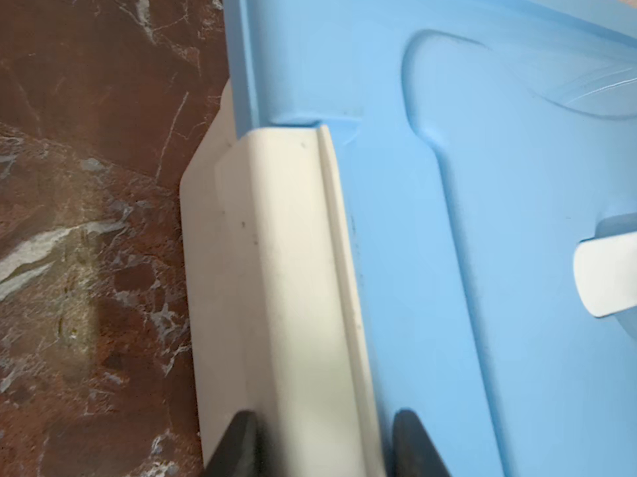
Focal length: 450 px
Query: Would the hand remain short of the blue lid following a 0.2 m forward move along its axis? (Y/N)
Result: N
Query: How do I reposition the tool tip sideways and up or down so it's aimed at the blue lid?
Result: 0.072 m to the right and 0.038 m up
